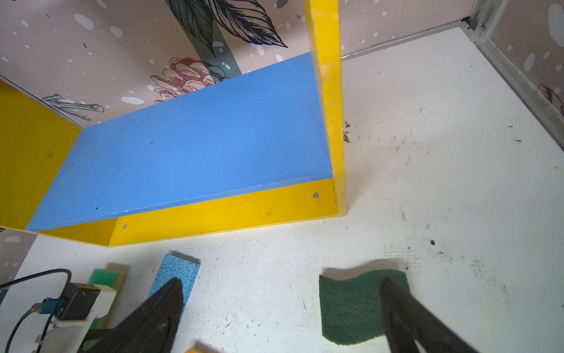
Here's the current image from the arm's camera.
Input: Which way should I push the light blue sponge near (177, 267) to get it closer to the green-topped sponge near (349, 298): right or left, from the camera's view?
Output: right
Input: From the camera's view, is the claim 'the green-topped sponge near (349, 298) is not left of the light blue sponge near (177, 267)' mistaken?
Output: no
